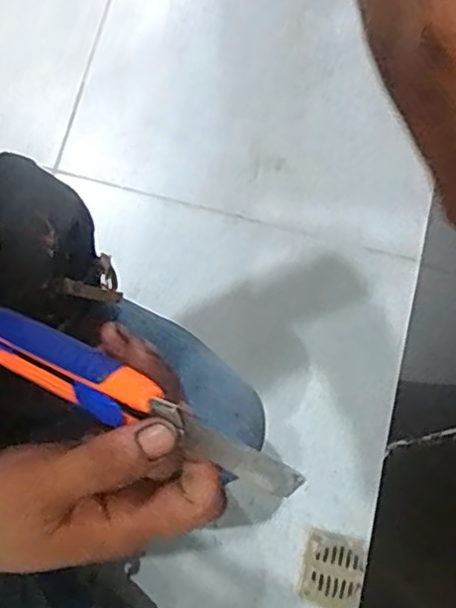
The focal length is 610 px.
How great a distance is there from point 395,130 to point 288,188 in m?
0.231

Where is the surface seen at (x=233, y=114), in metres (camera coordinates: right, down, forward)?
(0.005, -0.316, 1.102)

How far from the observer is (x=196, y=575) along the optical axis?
81.5 centimetres

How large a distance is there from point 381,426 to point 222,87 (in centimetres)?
63.4

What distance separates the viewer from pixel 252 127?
1.095 metres

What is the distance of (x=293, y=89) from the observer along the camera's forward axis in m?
1.141

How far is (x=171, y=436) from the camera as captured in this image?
0.244m

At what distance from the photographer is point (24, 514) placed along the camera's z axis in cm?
23.3

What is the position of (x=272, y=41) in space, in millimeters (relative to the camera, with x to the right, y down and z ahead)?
(73, -458, 1174)

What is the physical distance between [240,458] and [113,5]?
1112 mm

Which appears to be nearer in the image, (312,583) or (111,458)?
(111,458)

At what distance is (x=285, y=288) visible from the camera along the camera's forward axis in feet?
3.154

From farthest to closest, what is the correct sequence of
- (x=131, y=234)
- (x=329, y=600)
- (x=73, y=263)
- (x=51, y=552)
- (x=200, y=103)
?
1. (x=200, y=103)
2. (x=131, y=234)
3. (x=329, y=600)
4. (x=73, y=263)
5. (x=51, y=552)

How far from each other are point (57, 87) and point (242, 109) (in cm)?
31.4

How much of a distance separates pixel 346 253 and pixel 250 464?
0.811 m

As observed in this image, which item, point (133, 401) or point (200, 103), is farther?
point (200, 103)

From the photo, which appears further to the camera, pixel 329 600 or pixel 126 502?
pixel 329 600

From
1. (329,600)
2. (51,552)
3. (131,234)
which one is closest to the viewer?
(51,552)

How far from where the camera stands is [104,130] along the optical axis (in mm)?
1046

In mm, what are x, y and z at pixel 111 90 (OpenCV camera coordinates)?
(-201, -357, 1084)

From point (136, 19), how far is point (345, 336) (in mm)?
674

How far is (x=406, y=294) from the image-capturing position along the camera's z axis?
0.988 m

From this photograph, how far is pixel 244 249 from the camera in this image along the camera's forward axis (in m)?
0.986
